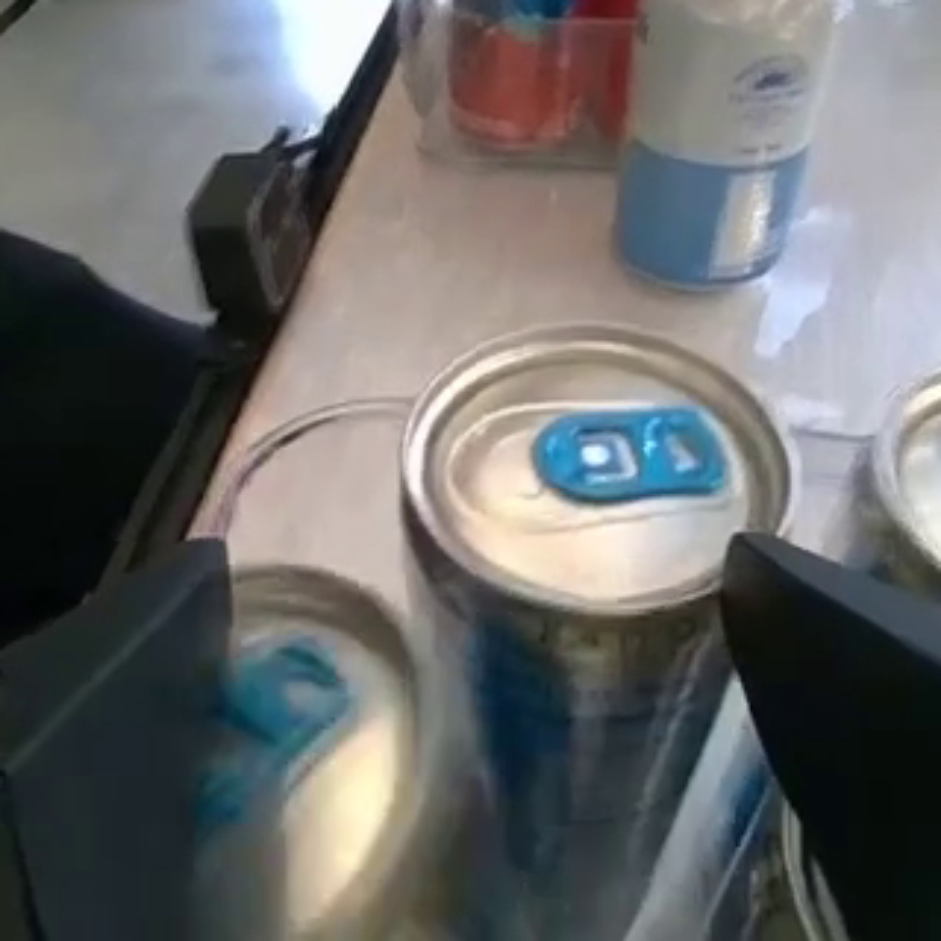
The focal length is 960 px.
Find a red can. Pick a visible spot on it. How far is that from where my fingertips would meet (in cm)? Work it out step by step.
Where the fingertips would meet: at (492, 580), depth ≈ 10.9 cm
Red can: at (516, 60), depth ≈ 38.7 cm
Forward = object depth - fingertip depth = 38.7 - 10.9 = 27.8 cm
Right of the fingertips ≈ 3.7 cm
Down from the fingertips ≈ -16.2 cm
Distance = √(forward² + right² + down²) = √(27.8² + 3.7² + (-16.2)²) = 32.4 cm
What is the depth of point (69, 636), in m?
0.08
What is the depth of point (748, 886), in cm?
20.3
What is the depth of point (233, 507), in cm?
29.0
